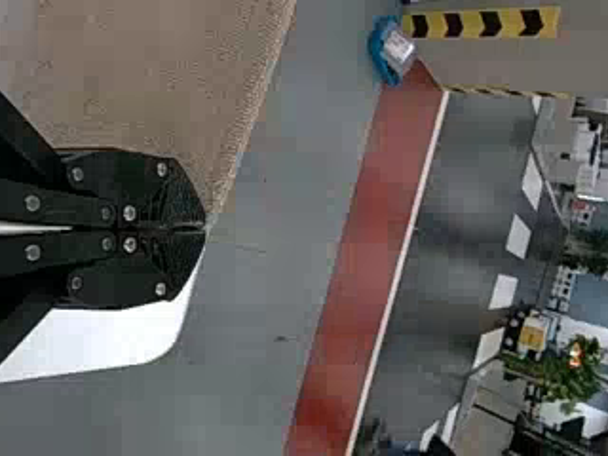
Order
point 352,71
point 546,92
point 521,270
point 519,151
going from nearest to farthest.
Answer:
point 352,71 → point 546,92 → point 519,151 → point 521,270

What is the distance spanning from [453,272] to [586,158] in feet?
15.31

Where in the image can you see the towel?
(149,76)

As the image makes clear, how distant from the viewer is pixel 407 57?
206.8 centimetres

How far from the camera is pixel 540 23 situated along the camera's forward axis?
1.78 metres

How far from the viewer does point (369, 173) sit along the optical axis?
91.86 inches

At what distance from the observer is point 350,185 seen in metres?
2.21

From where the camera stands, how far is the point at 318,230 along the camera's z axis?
2066 millimetres

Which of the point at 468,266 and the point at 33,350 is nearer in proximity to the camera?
the point at 33,350

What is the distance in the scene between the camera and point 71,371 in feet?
1.33

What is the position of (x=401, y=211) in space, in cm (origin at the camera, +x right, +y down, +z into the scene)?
(67.6, -11.1, 278.7)

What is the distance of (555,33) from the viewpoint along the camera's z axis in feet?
5.86

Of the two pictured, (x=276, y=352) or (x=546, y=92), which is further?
(x=546, y=92)

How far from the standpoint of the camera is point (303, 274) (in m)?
2.05

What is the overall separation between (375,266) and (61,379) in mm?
1833

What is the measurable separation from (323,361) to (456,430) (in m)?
4.49

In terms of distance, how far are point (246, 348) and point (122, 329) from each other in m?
1.47

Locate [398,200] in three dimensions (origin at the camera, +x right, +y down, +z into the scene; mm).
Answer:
(632, -184, 2710)
